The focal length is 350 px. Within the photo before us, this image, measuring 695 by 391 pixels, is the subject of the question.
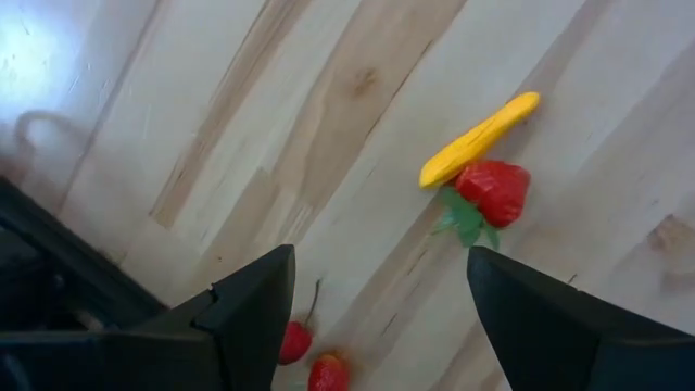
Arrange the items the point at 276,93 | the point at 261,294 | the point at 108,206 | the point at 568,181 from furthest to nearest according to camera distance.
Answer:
the point at 108,206 > the point at 276,93 > the point at 568,181 > the point at 261,294

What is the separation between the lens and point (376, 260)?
194mm

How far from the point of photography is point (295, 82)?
0.616 feet

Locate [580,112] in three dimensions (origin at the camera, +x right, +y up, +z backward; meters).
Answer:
(0.108, 0.040, -0.163)

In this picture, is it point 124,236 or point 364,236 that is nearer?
point 364,236

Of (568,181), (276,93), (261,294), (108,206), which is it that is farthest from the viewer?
(108,206)

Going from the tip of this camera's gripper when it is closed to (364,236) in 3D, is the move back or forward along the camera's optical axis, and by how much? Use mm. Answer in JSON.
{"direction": "forward", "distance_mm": 84}

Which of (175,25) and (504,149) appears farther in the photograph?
(175,25)

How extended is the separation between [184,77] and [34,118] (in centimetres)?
11.4

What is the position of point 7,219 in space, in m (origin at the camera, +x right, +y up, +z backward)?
(-0.211, -0.013, -0.214)

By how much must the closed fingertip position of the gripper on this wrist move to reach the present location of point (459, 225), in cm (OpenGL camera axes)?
(3.9, 0.7, -5.0)

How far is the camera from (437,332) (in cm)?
19.4

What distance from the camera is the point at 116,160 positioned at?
0.712ft

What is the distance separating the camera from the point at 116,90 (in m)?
0.21

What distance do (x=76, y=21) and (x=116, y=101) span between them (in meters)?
0.05

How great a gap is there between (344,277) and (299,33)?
0.439 ft

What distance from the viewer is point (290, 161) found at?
0.20 m

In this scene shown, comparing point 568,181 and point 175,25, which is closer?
point 568,181

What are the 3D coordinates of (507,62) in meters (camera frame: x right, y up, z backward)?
(0.075, 0.065, -0.166)

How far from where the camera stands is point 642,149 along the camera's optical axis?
16.0 centimetres

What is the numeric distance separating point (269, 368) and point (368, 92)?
5.47 inches

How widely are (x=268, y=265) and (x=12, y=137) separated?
0.26 m

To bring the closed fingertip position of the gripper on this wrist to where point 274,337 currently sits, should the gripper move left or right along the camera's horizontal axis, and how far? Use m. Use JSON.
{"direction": "left", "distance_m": 0.029}

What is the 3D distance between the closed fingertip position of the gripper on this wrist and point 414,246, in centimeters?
8.3

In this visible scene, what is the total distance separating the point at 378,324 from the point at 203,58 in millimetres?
179

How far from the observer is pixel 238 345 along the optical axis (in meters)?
0.07

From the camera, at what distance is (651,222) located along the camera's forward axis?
0.540 ft
